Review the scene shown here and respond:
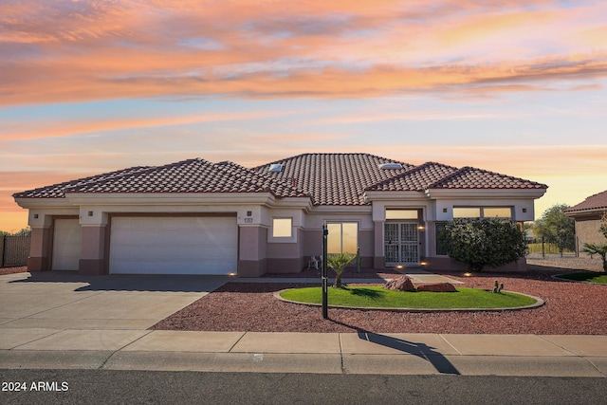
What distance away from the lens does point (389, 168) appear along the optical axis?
30.0 meters

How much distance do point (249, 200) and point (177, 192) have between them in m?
3.00

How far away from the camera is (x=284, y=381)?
6352 millimetres

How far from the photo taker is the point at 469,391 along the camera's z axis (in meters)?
5.98

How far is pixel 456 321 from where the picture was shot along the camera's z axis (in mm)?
9906

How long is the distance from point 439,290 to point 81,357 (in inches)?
374

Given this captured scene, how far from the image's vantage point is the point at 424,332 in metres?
8.91

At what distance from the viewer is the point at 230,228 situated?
63.8 feet

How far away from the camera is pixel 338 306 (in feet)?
36.7

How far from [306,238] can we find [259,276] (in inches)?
239

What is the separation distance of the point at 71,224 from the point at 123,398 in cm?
1839

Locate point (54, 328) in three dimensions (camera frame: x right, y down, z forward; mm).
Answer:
(-5021, 2544, 9211)

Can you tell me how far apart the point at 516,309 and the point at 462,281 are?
20.8 feet

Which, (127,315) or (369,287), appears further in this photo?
(369,287)

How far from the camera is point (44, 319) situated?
10.2 m

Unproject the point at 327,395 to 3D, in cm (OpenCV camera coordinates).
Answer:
(31, 245, 579)

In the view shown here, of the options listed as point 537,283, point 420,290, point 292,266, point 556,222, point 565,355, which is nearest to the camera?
point 565,355

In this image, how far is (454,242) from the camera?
21047 mm

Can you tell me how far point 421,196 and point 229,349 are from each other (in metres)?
17.2

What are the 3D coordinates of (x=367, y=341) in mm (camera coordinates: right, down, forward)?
(1132, 2466, 8078)

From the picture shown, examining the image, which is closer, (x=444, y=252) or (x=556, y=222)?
(x=444, y=252)

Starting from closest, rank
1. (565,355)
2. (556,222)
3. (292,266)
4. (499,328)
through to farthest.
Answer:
1. (565,355)
2. (499,328)
3. (292,266)
4. (556,222)

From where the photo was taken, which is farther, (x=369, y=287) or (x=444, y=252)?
(x=444, y=252)
